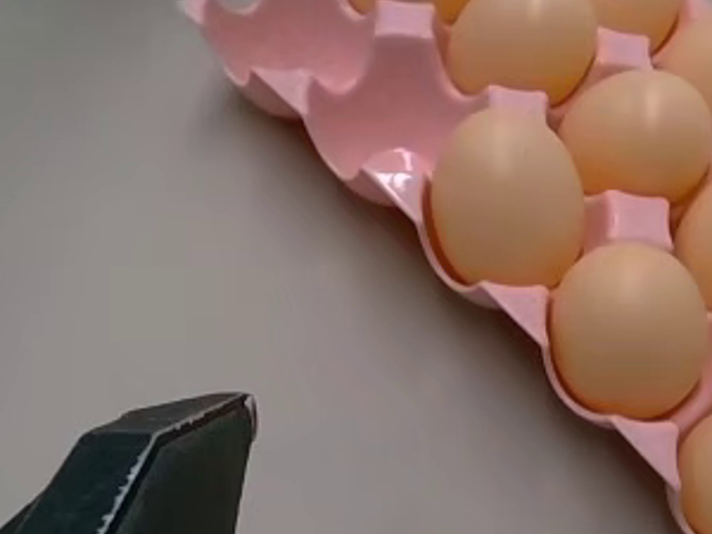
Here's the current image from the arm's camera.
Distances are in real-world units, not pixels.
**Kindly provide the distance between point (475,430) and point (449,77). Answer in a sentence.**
It's about 0.102 meters.

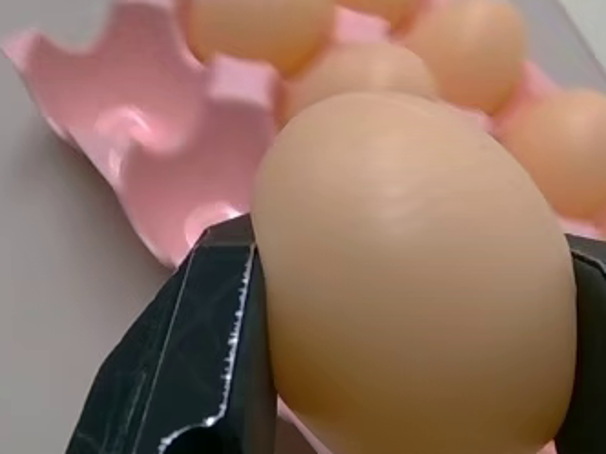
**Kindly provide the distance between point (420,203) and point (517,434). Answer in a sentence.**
It's about 0.028 meters.

